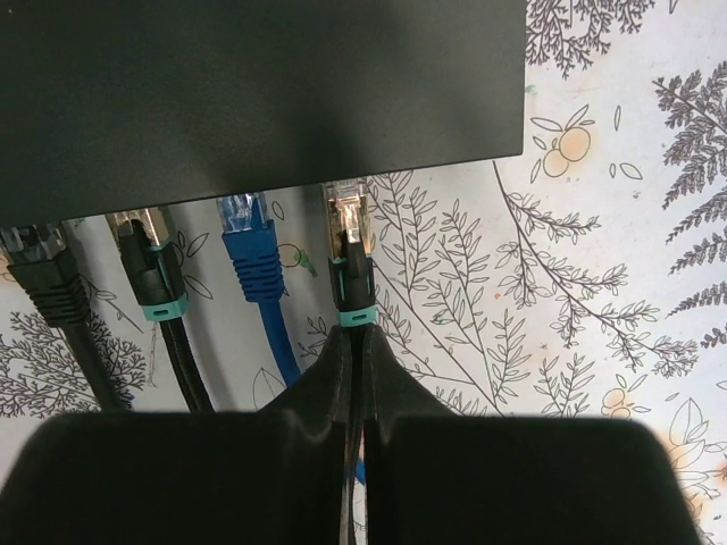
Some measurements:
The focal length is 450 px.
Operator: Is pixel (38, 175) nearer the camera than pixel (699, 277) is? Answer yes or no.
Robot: yes
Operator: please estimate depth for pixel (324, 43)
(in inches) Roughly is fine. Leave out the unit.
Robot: 4
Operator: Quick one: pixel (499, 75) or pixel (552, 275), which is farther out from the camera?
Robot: pixel (552, 275)
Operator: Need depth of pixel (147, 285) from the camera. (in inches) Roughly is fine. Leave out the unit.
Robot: 5
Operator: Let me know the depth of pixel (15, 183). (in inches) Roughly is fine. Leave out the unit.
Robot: 4
